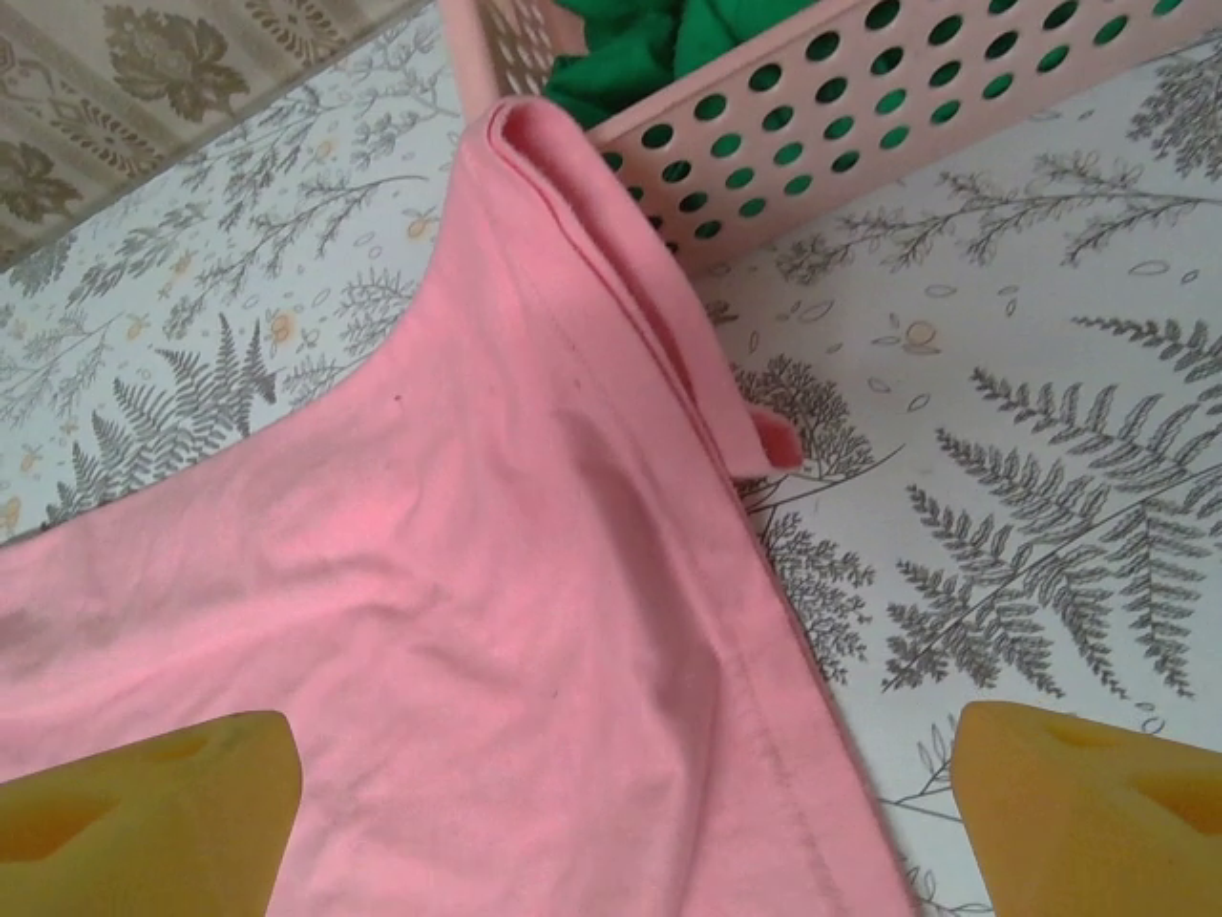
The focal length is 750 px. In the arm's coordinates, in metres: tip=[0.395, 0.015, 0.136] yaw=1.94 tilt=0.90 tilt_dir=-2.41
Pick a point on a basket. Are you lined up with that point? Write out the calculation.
Basket: pixel (860, 113)
Going straight down, the gripper lands at: (808, 745)
Gap right in the picture ≈ 0.041 m
Gap up in the picture ≈ 0.158 m
Picture right, in the arm's axes = (cos(yaw), sin(yaw)) = (cos(1.94), sin(1.94)) = (-0.361, 0.933)
Picture up, in the arm's axes = (-sin(yaw), cos(yaw)) = (-0.933, -0.361)
Move = gap right × picture right + gap up × picture up = 0.041 × (-0.361, 0.933) + 0.158 × (-0.933, -0.361) = (-0.162, -0.019) m
Goal = tip + move = (0.395, 0.015) + (-0.162, -0.019) = (0.233, -0.004) m
Length of the move = √((-0.162)² + (-0.019)²) = 0.163 m
Lined up (within 0.02 m)? 0.163 ≥ 0.02, so no
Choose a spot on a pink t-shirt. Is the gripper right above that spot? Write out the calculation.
Pink t-shirt: pixel (516, 572)
Going straight down, the gripper lands at: (808, 745)
Gap right in the picture ≈ -0.089 m
Gap up in the picture ≈ 0.056 m
Picture right, in the arm's axes = (cos(yaw), sin(yaw)) = (cos(1.94), sin(1.94)) = (-0.361, 0.933)
Picture up, in the arm's axes = (-sin(yaw), cos(yaw)) = (-0.933, -0.361)
Move = gap right × picture right + gap up × picture up = -0.089 × (-0.361, 0.933) + 0.056 × (-0.933, -0.361) = (-0.020, -0.103) m
Goal = tip + move = (0.395, 0.015) + (-0.020, -0.103) = (0.375, -0.088) m
Length of the move = √((-0.020)² + (-0.103)²) = 0.105 m
Lined up (within 0.02 m)? 0.105 ≥ 0.02, so no
